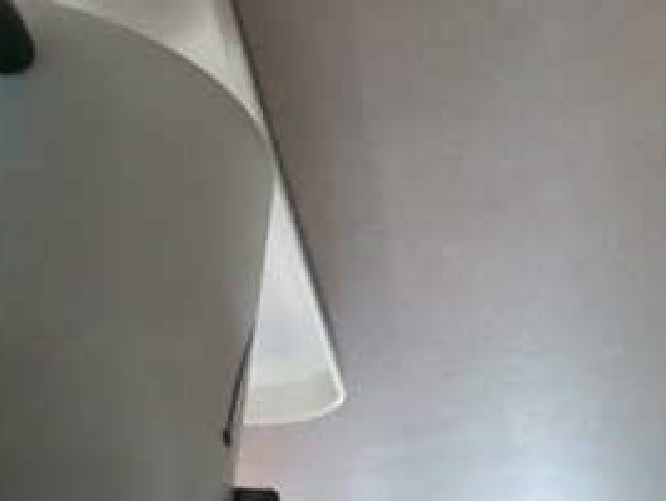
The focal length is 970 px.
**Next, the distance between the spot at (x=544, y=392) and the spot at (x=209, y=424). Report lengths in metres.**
I'd say 0.287 m.

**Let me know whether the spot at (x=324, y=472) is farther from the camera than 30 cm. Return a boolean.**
true

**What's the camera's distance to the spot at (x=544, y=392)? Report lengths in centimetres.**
Maybe 40.3 cm.

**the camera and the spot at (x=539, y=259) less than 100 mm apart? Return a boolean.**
false

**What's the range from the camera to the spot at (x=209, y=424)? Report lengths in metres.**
Roughly 0.137 m from the viewpoint.

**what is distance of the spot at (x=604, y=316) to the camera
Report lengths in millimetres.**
Depth: 340 mm.

